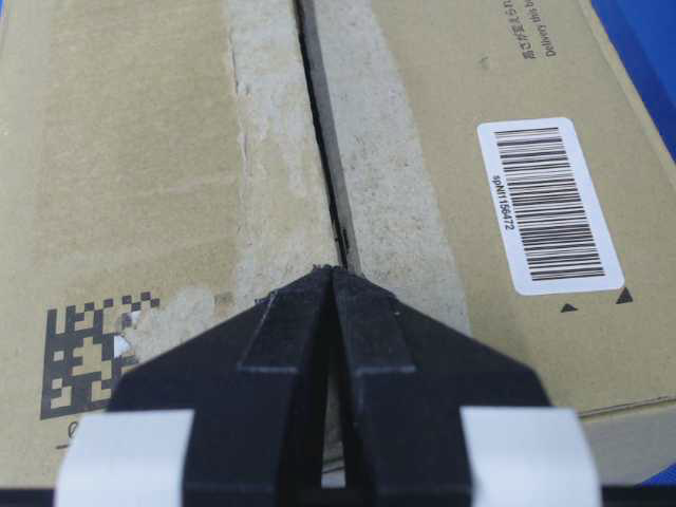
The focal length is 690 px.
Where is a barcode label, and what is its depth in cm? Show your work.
Position in the image: (544, 202)
Endpoints: (498, 219), (596, 195)
Size in pixels = √((596 - 498)² + (219 - 195)²) = 101 px
Real size ≈ 2.7 cm
Depth = focal length · real size / size in pixels = 690 · 2.7 / 101 = 18.4 cm
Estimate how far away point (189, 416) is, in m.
0.085
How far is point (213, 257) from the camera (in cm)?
18.0
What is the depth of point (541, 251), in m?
0.175
